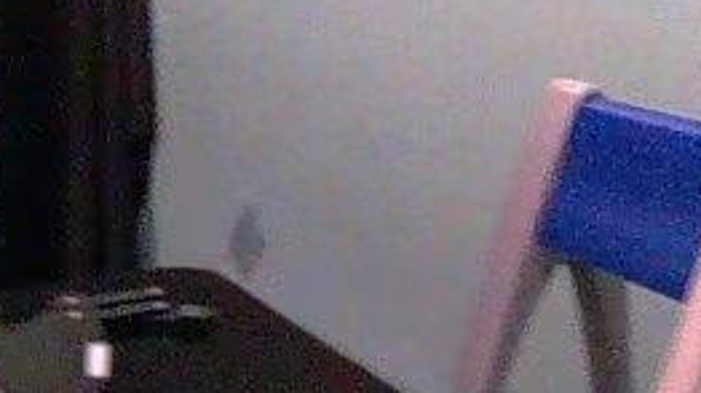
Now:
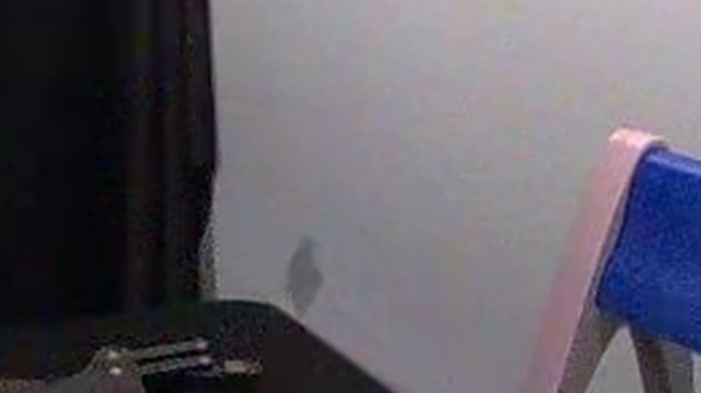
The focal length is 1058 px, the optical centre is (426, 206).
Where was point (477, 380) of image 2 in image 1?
[424, 330]
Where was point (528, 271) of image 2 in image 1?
[470, 226]
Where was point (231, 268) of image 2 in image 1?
[172, 235]
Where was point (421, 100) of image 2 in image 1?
[364, 63]
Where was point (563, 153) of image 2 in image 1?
[503, 111]
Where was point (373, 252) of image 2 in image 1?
[317, 214]
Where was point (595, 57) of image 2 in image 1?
[533, 17]
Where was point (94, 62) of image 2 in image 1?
[34, 32]
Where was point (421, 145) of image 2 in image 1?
[364, 108]
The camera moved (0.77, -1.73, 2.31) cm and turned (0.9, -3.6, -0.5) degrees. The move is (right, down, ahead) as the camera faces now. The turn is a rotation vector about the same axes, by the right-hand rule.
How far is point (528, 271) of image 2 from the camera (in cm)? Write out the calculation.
Same point in image 1: (470, 226)
Lens distortion: small
Without the rotation = (470, 226) rotated by (-0.9, 3.6, 0.5) degrees = (537, 243)
Disparity in y = 243 − 271 = -28 px
Pixels from centre = 243 − 206 = 37 px
Depth = (focal length × move down − pixels from centre × move ahead) / disparity = (1058 × (-1.73) − 37 × 2.31) / (-28) = (-1830.34 − 85.47) / (-28) = -1915.81 / (-28) = 68.4 cm
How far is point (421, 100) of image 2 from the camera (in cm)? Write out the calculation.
Same point in image 1: (364, 63)
Lens distortion: small
Without the rotation = (364, 63) rotated by (-0.9, 3.6, 0.5) degrees = (432, 80)
Disparity in y = 80 − 100 = -20 px
Pixels from centre = 80 − 206 = -126 px
Depth = (focal length × move down − pixels from centre × move ahead) / disparity = (1058 × (-1.73) − (-126) × 2.31) / (-20) = (-1830.34 − (-291.06)) / (-20) = -1539.28 / (-20) = 77.0 cm
